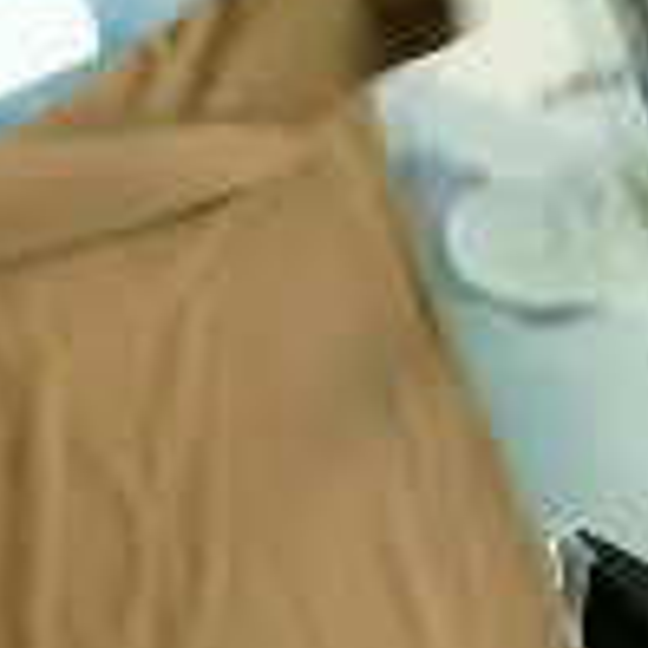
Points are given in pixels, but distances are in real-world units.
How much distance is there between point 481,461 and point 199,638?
0.880 ft

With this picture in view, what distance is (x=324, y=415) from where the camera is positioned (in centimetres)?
64.2

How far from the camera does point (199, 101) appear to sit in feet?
2.012

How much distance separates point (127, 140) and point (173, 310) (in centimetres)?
6.3

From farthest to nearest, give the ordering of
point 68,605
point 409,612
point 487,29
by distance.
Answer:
point 487,29 > point 409,612 > point 68,605

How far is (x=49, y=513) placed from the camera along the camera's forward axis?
476 mm

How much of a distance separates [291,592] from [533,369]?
0.331m

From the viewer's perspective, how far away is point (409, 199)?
771 mm

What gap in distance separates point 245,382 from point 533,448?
29.4 cm

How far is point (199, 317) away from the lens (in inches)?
22.75

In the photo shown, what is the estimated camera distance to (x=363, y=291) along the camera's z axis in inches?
27.54

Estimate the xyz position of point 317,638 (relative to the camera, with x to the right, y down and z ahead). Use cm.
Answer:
(-0.2, 11.9, 59.5)

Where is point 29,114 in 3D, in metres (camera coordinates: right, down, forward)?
(-0.099, -0.070, 0.524)

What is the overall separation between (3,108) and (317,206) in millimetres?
196

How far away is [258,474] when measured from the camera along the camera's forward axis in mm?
587

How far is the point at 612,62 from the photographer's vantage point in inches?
44.87

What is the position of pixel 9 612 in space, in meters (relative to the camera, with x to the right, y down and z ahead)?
(-0.091, 0.084, 0.450)

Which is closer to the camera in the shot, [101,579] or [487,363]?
[101,579]

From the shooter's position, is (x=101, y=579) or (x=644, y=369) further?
(x=644, y=369)

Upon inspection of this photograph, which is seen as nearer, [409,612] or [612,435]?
[409,612]

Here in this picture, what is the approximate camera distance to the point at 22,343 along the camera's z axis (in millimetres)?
486

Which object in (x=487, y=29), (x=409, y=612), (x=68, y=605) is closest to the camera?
(x=68, y=605)

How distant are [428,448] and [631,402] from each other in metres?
0.331
